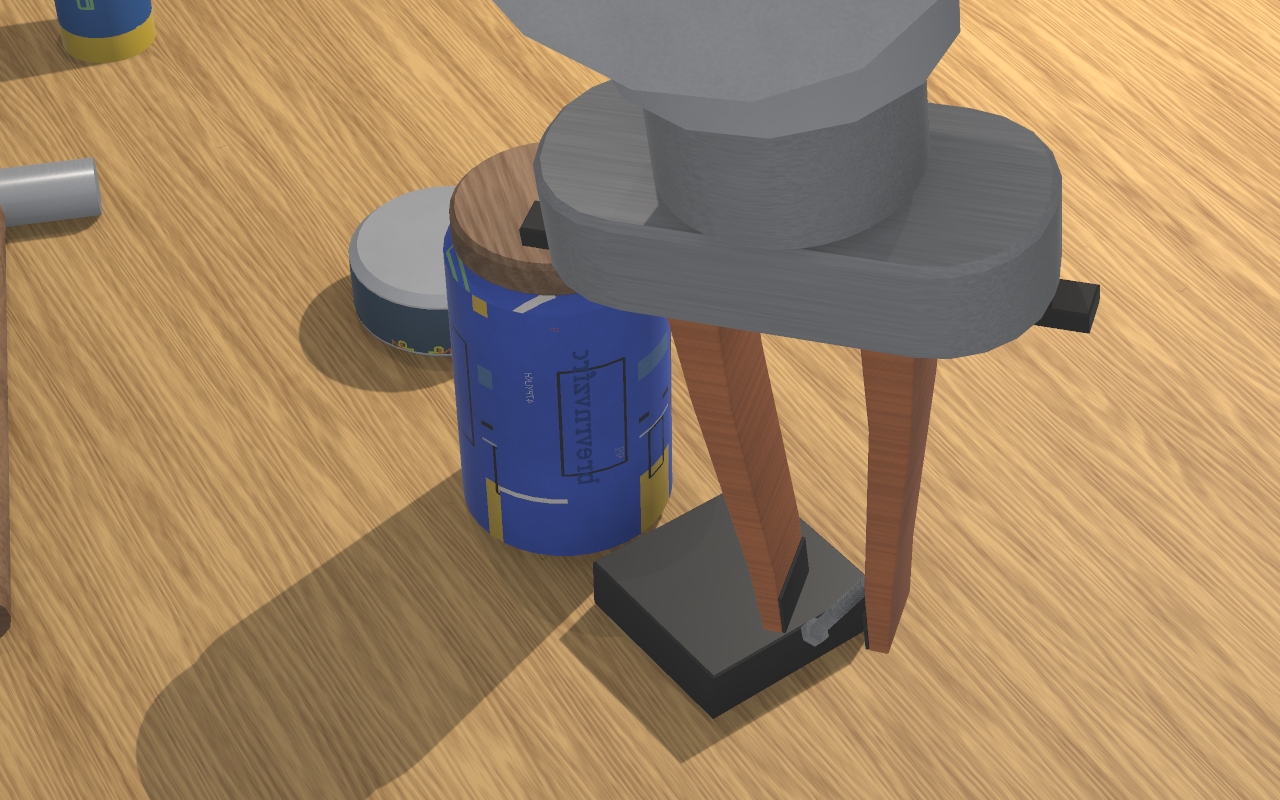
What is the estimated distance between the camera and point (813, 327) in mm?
546

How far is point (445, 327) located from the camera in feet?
3.613

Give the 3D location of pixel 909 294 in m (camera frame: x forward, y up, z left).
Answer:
(0.529, 0.022, -0.056)

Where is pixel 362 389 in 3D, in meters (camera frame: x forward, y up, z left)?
(1.102, 0.005, 0.119)

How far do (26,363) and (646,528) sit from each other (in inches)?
11.55

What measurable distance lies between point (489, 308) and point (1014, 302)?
0.428 meters

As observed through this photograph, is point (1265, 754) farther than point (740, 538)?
Yes

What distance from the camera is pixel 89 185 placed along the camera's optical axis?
1.178 meters

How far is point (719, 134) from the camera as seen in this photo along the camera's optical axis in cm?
51.0

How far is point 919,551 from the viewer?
3.361 feet

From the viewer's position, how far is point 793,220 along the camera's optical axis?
0.523m

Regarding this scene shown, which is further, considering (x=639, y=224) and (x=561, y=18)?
(x=639, y=224)

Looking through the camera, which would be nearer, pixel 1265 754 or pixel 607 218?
pixel 607 218

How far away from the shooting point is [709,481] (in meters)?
1.056

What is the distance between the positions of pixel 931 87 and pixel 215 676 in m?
0.492

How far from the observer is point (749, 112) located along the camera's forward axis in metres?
0.492

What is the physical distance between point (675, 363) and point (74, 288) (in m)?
0.277
